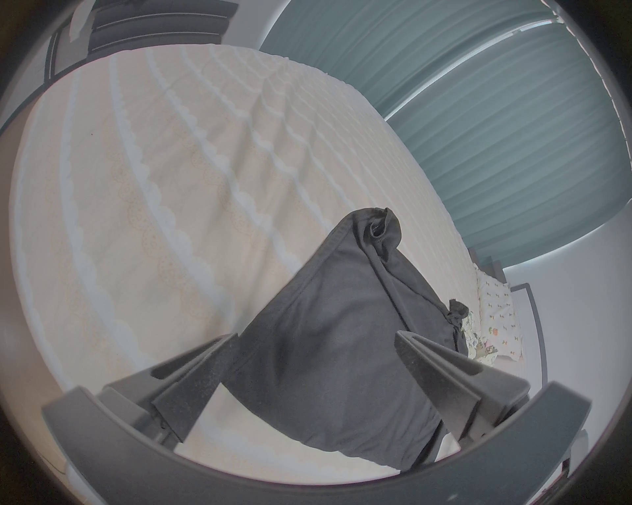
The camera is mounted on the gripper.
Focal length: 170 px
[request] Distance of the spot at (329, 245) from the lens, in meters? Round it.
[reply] I'd estimate 0.20 meters.
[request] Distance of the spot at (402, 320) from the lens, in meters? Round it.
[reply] I'd estimate 0.25 meters.
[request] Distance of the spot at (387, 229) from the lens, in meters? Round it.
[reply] I'd estimate 0.24 meters.
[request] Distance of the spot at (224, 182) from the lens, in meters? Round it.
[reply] I'd estimate 0.15 meters.
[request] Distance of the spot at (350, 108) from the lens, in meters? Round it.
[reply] I'd estimate 0.52 meters.
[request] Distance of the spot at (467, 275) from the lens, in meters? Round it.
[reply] I'd estimate 0.80 meters.
